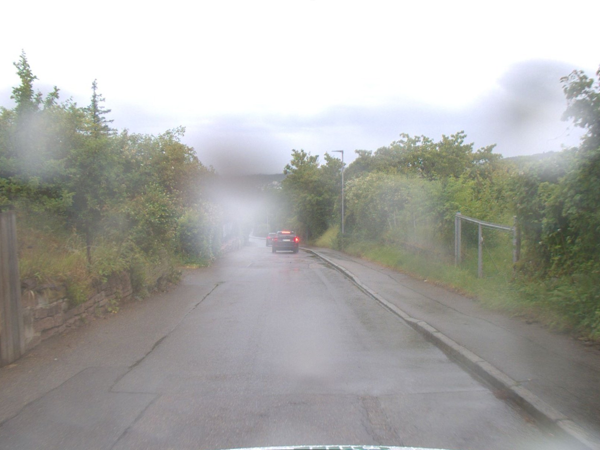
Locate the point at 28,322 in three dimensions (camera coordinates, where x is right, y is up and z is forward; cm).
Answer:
(-323, -111, 727)

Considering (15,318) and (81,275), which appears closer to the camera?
(15,318)

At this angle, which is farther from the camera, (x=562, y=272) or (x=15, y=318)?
(x=562, y=272)

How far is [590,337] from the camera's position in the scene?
726 centimetres

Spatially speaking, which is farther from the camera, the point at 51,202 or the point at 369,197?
the point at 369,197

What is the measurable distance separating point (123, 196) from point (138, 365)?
825 centimetres

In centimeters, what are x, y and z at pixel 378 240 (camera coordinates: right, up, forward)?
(379, -70, 2934)

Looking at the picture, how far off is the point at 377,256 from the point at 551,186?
15077 millimetres

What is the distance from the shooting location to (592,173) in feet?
27.3

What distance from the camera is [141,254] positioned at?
12799 millimetres

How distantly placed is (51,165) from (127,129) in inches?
99.5

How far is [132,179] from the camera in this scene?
14.9 metres

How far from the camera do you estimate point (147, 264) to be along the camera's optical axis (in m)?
12.5

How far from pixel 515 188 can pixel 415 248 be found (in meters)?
10.2

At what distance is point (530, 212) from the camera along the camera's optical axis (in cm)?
1047

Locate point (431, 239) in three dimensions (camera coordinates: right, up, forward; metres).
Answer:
(4.38, -0.45, 20.10)

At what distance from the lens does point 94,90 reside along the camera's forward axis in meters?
33.9

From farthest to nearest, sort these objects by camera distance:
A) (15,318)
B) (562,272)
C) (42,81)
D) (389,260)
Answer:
1. (389,260)
2. (42,81)
3. (562,272)
4. (15,318)

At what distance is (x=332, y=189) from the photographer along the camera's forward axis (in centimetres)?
5602

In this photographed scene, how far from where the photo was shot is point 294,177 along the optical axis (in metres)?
65.5

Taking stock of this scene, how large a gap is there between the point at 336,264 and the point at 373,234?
5497mm

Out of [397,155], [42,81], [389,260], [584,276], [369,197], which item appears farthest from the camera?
[397,155]

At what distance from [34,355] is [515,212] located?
8.18 m
